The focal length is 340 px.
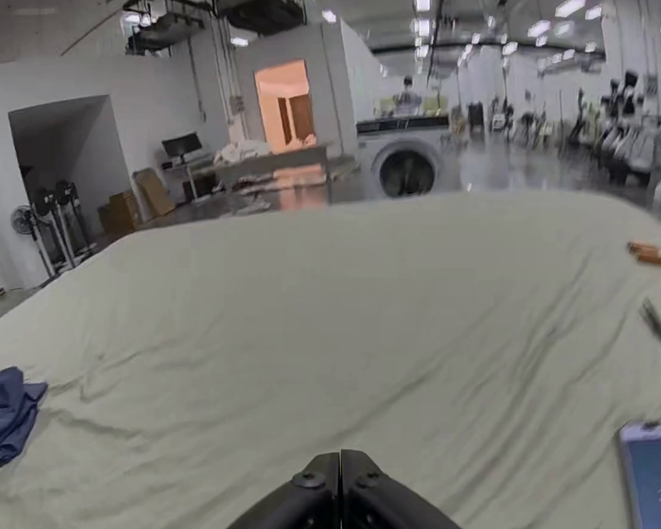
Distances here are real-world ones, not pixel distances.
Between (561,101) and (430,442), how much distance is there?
9.206 metres

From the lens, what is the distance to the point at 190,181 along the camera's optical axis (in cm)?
599.8

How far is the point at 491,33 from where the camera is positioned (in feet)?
21.741

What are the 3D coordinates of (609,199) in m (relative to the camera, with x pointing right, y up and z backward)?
(0.902, 0.244, -0.868)

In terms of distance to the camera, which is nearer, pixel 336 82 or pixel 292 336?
pixel 292 336

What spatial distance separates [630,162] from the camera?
322.7 centimetres

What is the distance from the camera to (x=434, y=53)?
7214 mm

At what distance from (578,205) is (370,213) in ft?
2.072

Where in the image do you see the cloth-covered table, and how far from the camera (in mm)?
(328, 320), 491 mm

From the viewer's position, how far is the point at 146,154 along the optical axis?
17.892ft

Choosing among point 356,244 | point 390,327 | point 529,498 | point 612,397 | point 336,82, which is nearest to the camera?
point 529,498

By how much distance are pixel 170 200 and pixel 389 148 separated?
4.957m

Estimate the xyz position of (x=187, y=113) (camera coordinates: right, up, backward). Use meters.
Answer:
(-2.935, 3.182, -6.332)

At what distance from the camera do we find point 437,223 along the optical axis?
81.4 cm

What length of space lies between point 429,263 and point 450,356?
264 millimetres

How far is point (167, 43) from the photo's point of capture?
5560mm

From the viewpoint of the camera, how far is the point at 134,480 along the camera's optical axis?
0.864 feet

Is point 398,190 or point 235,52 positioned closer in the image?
point 398,190
